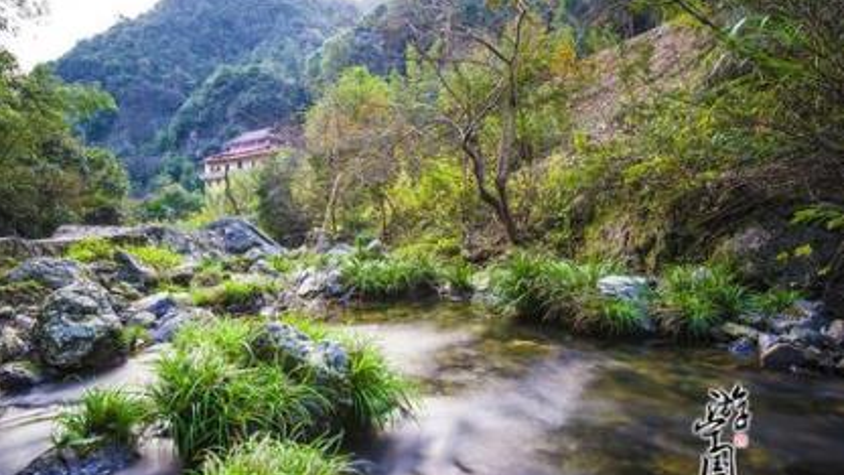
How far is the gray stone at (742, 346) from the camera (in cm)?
606.6
